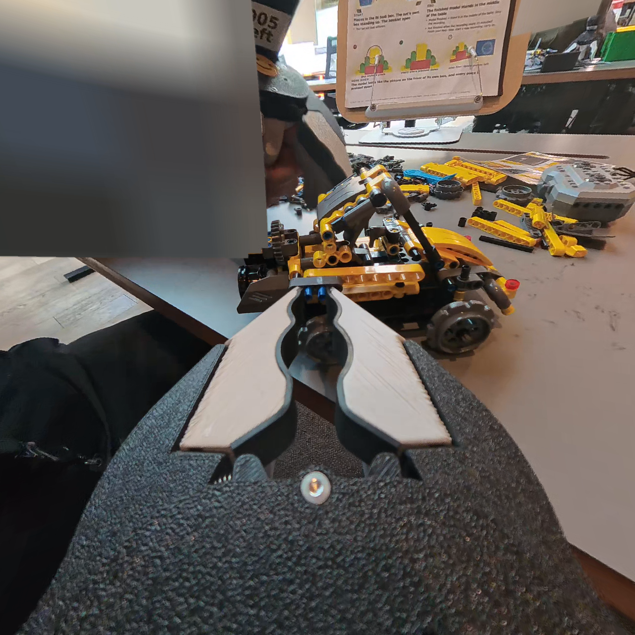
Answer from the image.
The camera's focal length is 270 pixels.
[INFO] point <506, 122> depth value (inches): 57
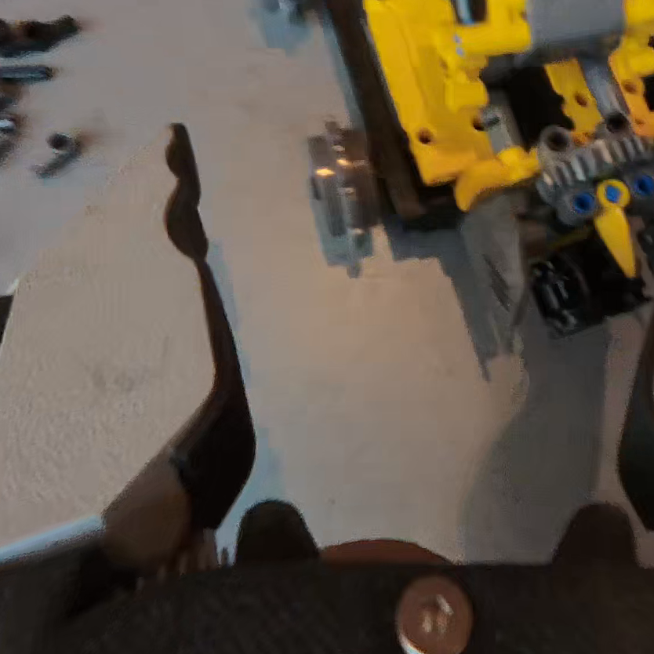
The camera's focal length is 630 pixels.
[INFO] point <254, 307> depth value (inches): 8
